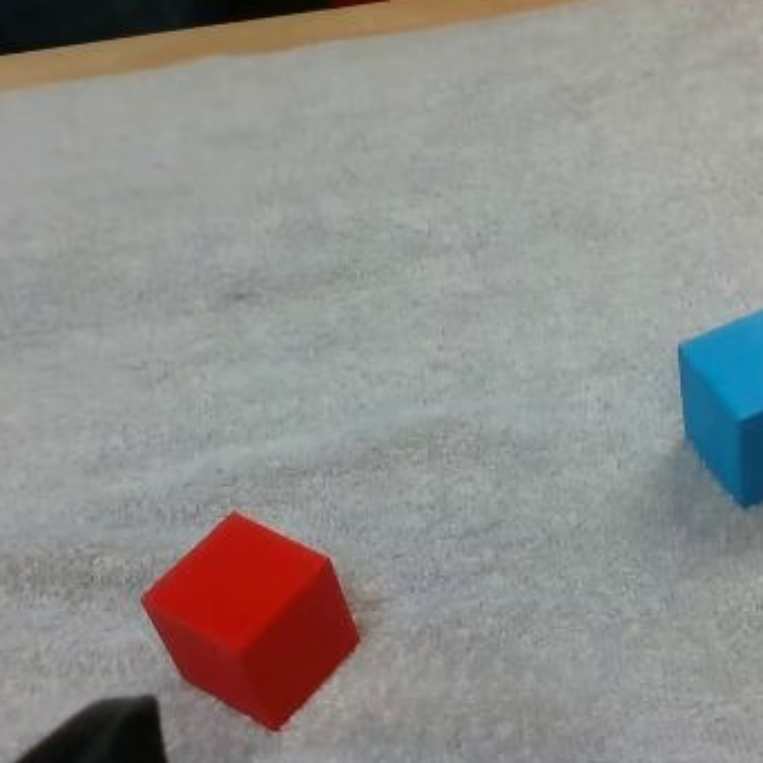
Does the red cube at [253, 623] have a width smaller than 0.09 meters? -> yes
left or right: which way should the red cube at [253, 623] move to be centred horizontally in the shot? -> right
